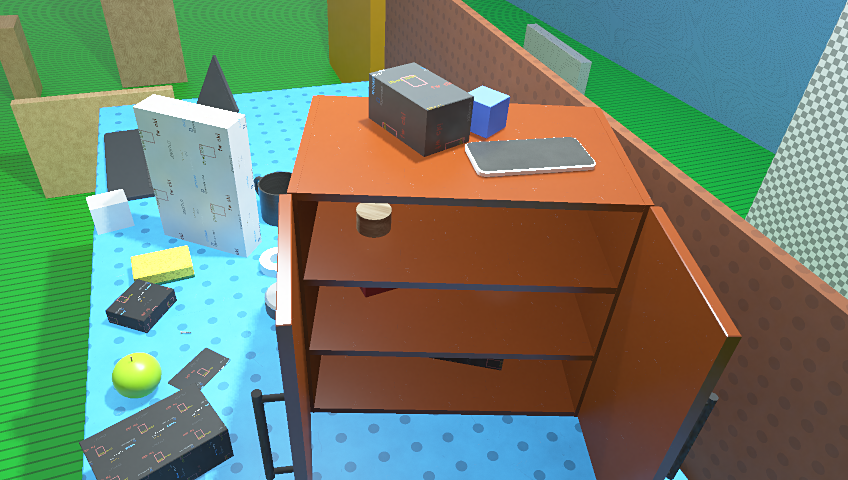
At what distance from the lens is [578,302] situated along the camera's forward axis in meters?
0.956

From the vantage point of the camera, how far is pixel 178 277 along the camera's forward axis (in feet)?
3.760

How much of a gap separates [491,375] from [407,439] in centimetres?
17.8

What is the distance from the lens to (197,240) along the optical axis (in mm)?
1232

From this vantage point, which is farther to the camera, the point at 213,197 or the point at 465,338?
the point at 213,197

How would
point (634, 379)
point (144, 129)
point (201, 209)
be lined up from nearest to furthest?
point (634, 379) → point (144, 129) → point (201, 209)

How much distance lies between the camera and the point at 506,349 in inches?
34.53

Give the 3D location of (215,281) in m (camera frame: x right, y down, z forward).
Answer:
(-0.390, 0.078, 1.157)

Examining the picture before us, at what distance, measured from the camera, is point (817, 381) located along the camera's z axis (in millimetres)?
674

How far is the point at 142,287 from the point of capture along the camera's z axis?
42.92 inches

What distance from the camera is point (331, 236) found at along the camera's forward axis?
2.778ft

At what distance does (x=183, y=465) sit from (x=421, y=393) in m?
0.353

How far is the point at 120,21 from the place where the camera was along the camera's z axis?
127.27 inches

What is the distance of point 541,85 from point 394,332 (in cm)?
51.5

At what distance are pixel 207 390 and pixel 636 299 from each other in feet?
2.137

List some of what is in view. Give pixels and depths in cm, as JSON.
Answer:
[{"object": "block", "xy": [110, 211], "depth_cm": 123.0}]

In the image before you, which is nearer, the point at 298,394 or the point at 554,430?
the point at 298,394

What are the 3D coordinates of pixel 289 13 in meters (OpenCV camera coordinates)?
(-0.992, -1.670, 4.561)
